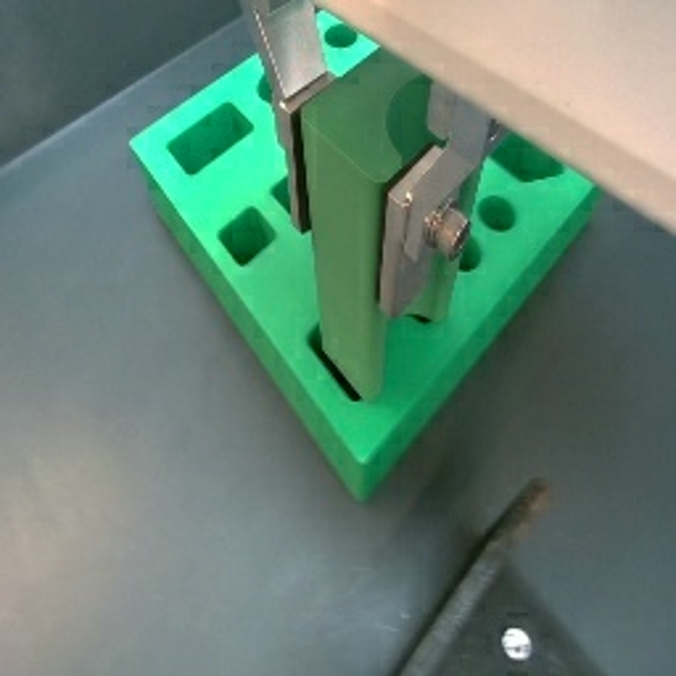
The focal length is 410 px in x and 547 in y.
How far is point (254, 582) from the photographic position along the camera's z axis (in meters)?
0.211

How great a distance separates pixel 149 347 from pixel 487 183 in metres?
0.229

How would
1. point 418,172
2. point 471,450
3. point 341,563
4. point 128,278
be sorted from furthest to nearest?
point 128,278 > point 471,450 > point 341,563 > point 418,172

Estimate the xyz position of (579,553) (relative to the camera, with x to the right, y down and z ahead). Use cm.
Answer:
(12.8, 8.3, 21.0)

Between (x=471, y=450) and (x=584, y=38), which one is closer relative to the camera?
(x=584, y=38)

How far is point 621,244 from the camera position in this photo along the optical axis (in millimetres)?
290

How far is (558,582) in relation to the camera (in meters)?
0.205

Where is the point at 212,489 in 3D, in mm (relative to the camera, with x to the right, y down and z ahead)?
(-66, 64, 231)

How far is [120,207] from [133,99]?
0.109 meters

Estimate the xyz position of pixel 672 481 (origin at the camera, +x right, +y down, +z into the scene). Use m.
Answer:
(0.186, 0.059, 0.223)

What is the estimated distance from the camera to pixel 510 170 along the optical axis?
302mm

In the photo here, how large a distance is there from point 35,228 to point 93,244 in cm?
5.4

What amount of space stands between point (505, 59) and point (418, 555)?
0.620 feet

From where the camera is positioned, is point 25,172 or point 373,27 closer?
point 373,27

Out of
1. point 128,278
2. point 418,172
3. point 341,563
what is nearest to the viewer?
point 418,172

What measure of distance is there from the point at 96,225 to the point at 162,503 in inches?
7.26

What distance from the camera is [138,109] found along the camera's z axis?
37.7cm

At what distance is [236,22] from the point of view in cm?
42.8

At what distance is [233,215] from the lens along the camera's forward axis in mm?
247

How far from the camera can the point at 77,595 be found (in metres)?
0.211

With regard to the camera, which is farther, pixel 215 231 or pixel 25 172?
pixel 25 172

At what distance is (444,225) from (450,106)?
2.3 cm

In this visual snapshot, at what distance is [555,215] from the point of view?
23.8 centimetres
